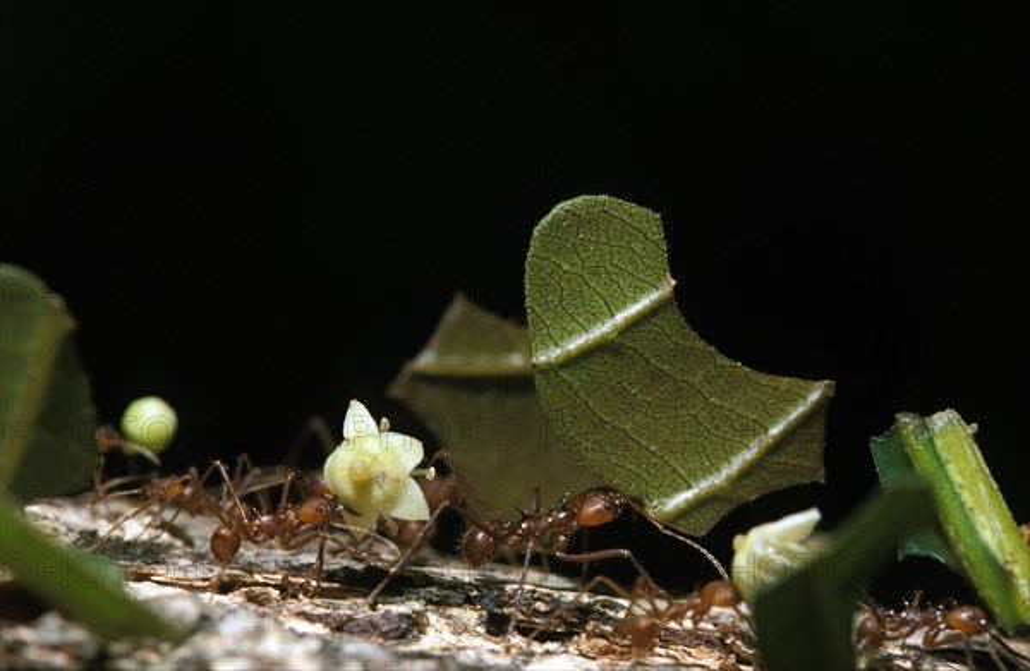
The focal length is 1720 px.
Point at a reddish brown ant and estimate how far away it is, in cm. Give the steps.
Position in the image: (533, 529)
Edge pixels: (423, 529), (721, 567)
Size in the image = √((721 − 423)² + (567 − 529)²) = 300 px
Real size ≈ 1.6 cm
Depth = focal length × real size ÷ size in the image = 1720 × 1.6 ÷ 300 = 9.2 cm
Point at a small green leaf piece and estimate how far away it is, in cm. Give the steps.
Position in the image: (656, 374)
Edge pixels: (536, 230), (759, 495)
Size in the image = √((759 − 536)² + (495 − 230)²) = 346 px
Real size ≈ 1.6 cm
Depth = focal length × real size ÷ size in the image = 1720 × 1.6 ÷ 346 = 8.0 cm
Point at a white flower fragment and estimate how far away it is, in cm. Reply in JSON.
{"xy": [376, 472], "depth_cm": 8.0}
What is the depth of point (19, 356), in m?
0.071
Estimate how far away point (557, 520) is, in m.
0.092
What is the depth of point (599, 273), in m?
0.081
